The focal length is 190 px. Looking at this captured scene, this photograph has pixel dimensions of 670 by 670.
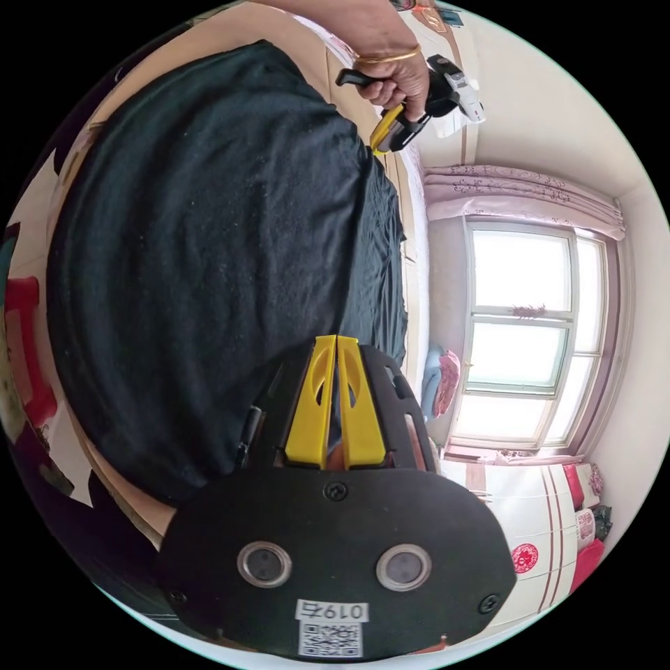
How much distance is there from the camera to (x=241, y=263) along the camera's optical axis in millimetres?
118

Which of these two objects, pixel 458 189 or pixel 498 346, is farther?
pixel 498 346

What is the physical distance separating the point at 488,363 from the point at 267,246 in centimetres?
282.0

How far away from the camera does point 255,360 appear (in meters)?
0.135

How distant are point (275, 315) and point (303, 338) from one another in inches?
1.61

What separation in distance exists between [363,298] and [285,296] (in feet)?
0.523

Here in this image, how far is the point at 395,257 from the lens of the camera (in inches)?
19.16

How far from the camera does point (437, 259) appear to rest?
190.9 cm

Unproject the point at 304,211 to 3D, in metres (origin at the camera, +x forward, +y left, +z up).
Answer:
(0.166, 0.031, 0.126)

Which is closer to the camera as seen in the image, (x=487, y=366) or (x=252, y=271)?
(x=252, y=271)

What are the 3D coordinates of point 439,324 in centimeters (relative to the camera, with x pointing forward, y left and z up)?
(208.4, -119.9, 18.6)

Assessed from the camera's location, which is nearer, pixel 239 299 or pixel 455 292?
pixel 239 299

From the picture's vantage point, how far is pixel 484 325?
2.006 metres

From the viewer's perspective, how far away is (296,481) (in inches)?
1.82

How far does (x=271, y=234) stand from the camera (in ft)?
0.447

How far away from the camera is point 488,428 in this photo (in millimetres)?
2202

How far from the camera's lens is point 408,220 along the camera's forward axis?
2.393ft

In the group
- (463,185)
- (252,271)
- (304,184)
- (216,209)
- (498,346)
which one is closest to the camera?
(216,209)

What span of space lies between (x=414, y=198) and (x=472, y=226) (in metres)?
1.345

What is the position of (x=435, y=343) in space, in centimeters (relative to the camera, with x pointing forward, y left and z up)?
(213.4, -117.8, -4.0)

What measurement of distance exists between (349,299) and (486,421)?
3.158m

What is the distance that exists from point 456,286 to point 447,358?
866 millimetres

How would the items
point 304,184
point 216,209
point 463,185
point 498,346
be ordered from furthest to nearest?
point 498,346 → point 463,185 → point 304,184 → point 216,209
